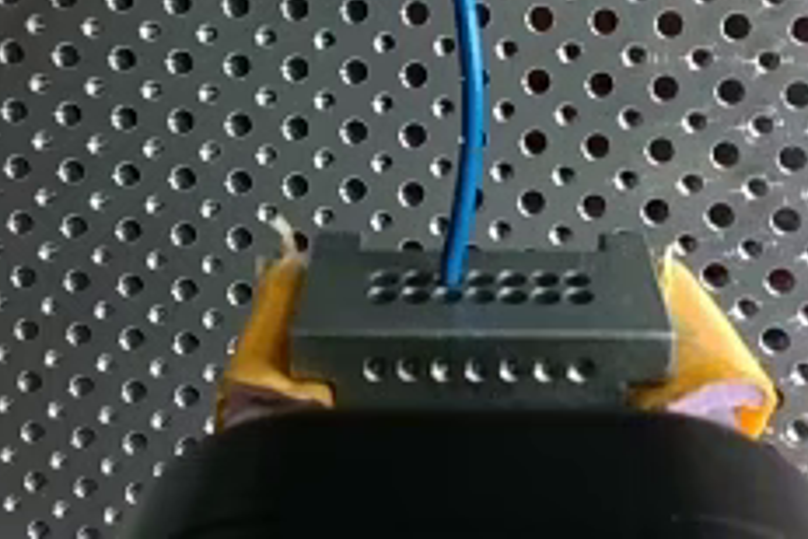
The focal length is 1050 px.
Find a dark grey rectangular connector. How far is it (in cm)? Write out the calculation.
Location: (547, 337)
Endpoints: (295, 321), (669, 321)
Apparent size = 669 - 295 = 374 px
True size ≈ 4.0 cm
Depth = focal length * true size / apparent size = 1050 * 4.0 / 374 = 11.2 cm
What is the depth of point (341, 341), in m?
0.111
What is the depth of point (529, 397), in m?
0.112
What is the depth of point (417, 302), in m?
0.116
